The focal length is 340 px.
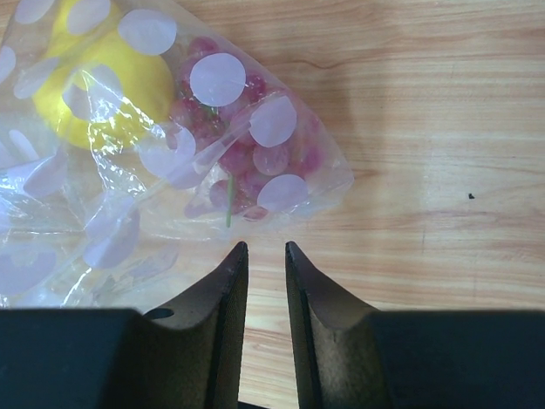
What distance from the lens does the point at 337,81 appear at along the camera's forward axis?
0.193 metres

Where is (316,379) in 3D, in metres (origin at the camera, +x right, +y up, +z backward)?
(0.008, -0.033, -0.063)

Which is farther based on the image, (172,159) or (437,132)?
(437,132)

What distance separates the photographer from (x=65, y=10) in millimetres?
167

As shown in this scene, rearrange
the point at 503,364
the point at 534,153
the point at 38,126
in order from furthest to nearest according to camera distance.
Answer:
the point at 534,153
the point at 38,126
the point at 503,364

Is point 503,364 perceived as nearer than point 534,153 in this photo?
Yes

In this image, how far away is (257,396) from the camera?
0.864 ft

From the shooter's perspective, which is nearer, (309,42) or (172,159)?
(172,159)

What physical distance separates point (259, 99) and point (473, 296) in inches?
6.59

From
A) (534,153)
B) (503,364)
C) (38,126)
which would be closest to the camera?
(503,364)

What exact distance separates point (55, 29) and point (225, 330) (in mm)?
177

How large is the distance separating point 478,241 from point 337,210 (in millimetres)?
81

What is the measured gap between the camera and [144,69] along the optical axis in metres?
0.148

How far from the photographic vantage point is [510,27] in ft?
0.540

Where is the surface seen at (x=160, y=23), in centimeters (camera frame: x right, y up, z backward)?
(-5.2, 8.3, -15.3)

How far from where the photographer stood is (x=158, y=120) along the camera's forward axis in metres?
0.151

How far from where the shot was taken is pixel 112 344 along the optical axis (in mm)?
31

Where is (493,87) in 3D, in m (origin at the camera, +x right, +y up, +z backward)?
(0.114, 0.060, -0.172)

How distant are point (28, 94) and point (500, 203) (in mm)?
241

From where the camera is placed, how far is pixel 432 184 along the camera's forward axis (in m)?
0.192

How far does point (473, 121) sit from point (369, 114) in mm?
54

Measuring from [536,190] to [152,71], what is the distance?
0.663ft

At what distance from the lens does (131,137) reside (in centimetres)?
15.1
